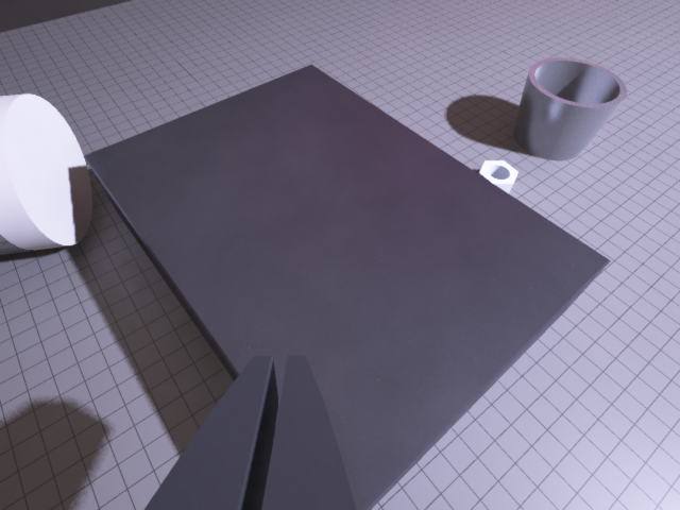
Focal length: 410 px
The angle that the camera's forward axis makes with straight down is 37 degrees.
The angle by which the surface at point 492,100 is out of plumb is 90 degrees.
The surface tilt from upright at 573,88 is 7 degrees.
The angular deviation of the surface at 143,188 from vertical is 90 degrees.
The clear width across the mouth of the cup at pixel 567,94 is 46 mm.
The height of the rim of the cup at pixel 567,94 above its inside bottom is 32 mm.
